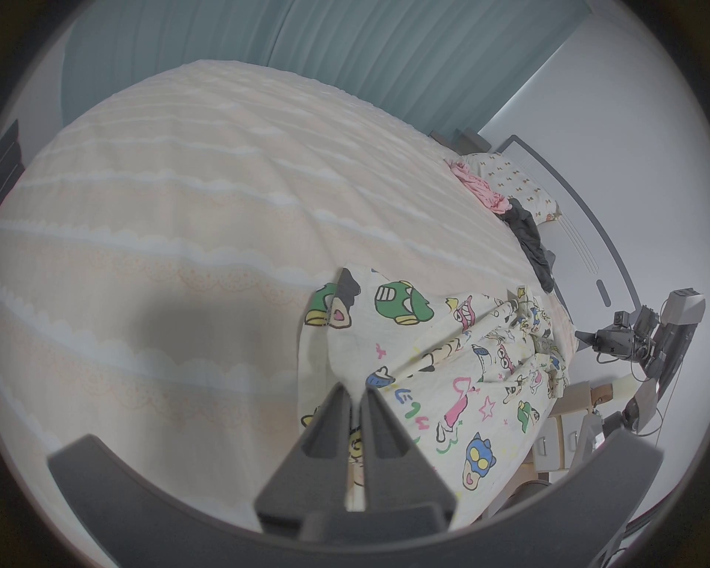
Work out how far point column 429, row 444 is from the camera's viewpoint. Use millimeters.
In camera coordinates, point column 429, row 444 has a depth of 94 millimeters.

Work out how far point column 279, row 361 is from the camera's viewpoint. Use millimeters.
In camera coordinates, point column 279, row 361 has a depth of 108 millimeters.

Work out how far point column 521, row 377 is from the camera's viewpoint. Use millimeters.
In camera coordinates, point column 521, row 377 has a depth of 161 millimeters.

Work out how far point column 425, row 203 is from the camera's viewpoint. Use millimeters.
In camera coordinates, point column 425, row 203 has a depth of 330 millimeters.

